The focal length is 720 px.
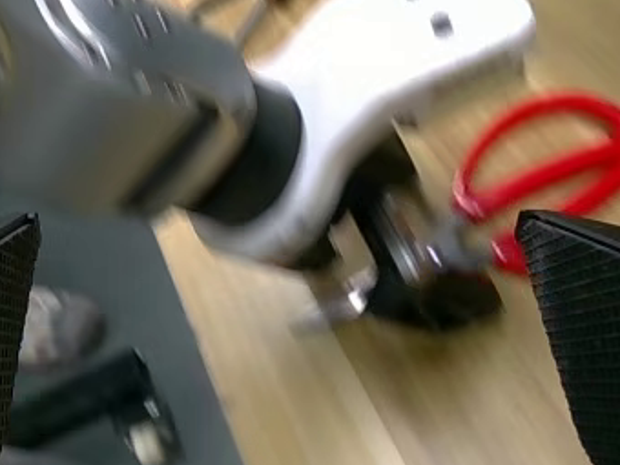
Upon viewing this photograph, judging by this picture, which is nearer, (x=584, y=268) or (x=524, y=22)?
(x=584, y=268)

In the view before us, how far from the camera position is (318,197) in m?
0.21

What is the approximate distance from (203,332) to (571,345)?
225 millimetres

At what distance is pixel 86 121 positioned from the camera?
15.9cm

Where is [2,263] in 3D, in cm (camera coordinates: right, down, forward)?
(-3.8, 0.4, 8.4)

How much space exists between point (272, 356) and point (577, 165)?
5.89 inches

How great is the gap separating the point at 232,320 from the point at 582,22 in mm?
220

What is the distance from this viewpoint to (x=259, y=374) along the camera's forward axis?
0.969ft

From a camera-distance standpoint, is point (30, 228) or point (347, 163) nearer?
point (30, 228)

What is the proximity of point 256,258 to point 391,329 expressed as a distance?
91mm

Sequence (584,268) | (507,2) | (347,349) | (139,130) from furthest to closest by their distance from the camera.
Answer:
(347,349) → (507,2) → (139,130) → (584,268)

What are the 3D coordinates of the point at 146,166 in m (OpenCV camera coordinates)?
(-0.042, -0.017, 0.179)

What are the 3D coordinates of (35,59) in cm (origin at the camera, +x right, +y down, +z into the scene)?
(-5.9, -3.7, 14.6)

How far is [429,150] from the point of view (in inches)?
13.29

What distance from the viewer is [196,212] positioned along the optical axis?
0.703 ft

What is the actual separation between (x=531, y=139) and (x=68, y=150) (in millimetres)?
229

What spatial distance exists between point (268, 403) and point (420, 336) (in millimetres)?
65

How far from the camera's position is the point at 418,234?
0.24m

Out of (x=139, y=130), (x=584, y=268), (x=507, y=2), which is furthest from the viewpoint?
(x=507, y=2)

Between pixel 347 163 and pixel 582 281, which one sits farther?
pixel 347 163

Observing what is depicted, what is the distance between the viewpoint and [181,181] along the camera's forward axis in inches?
7.45

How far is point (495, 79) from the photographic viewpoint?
20.5 cm

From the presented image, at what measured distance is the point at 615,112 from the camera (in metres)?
0.32
